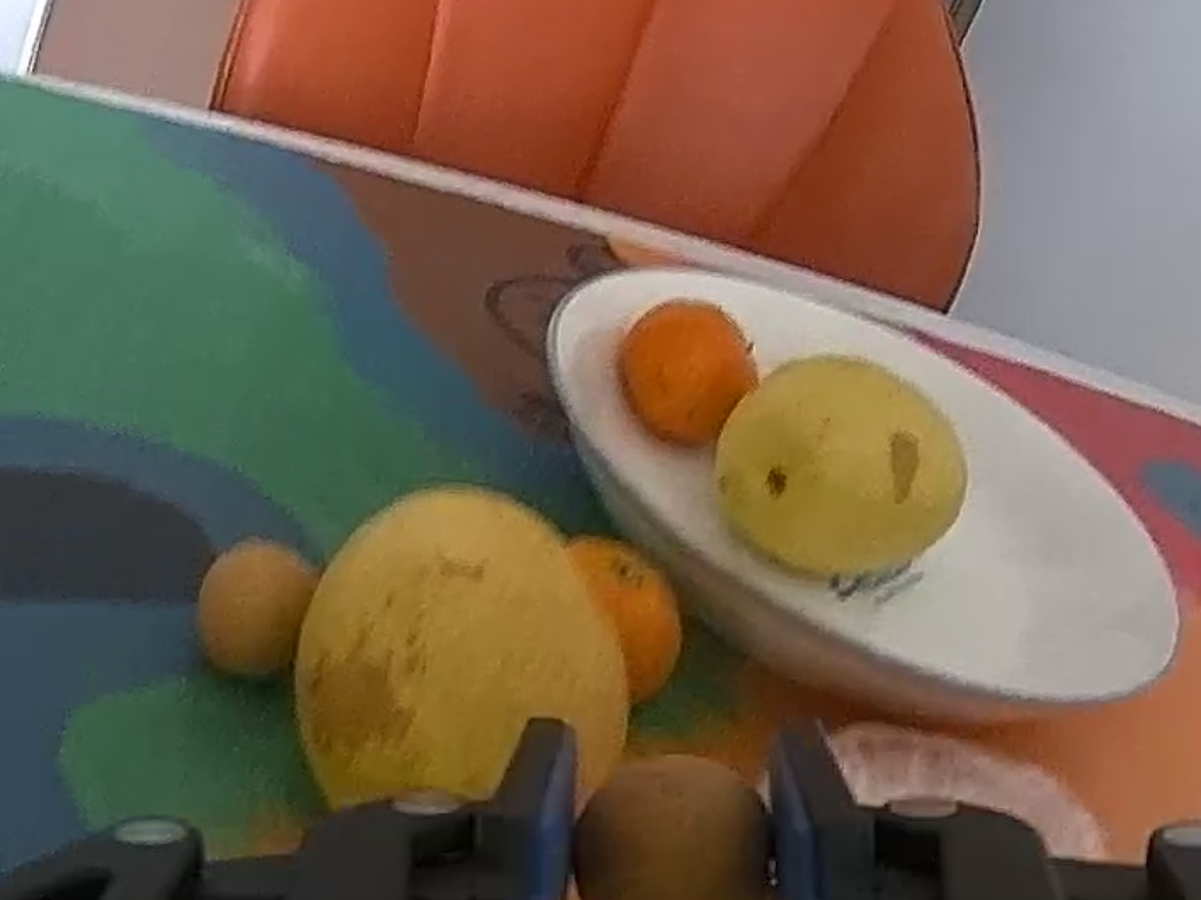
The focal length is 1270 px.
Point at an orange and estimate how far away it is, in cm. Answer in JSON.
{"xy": [689, 364], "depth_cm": 36.8}
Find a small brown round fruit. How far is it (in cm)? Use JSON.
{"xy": [671, 848], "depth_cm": 12.5}
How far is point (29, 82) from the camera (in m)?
0.44
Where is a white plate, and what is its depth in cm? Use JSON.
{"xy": [1048, 603], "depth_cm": 37.9}
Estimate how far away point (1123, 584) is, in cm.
37.5
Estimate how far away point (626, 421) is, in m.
0.37
